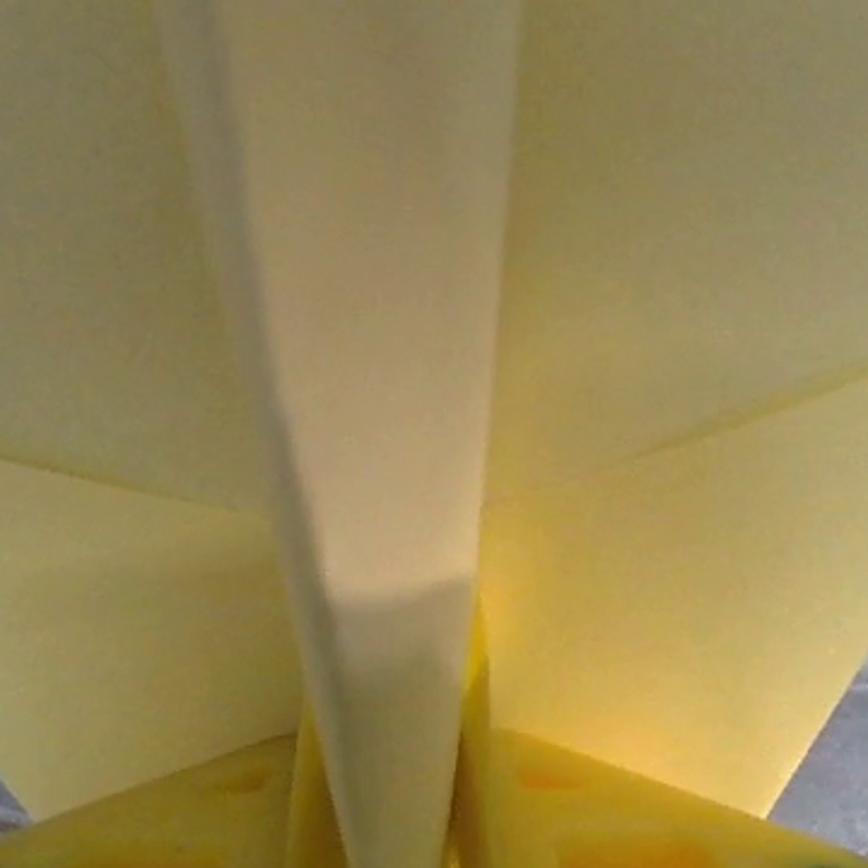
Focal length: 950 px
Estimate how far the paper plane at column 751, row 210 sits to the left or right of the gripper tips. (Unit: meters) right 0.030 meters
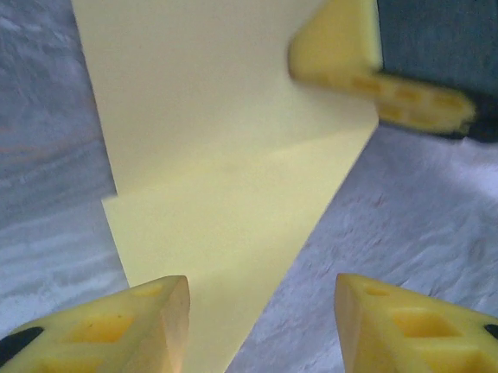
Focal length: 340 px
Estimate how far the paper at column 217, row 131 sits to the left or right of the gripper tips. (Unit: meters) left 0.017 meters
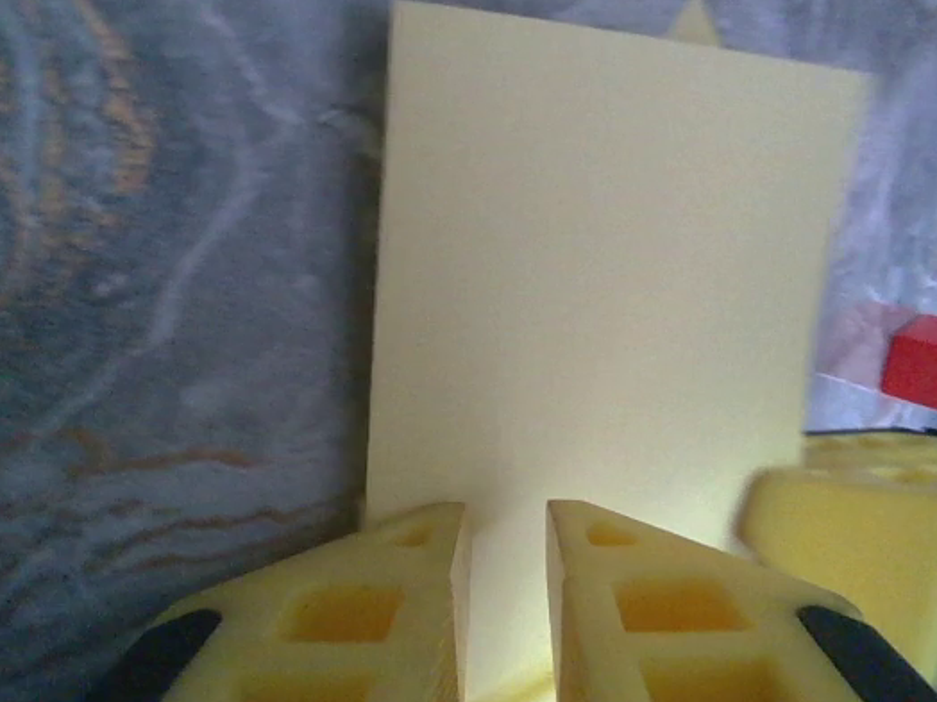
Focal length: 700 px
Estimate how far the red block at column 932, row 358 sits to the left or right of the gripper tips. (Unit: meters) right 0.192 meters
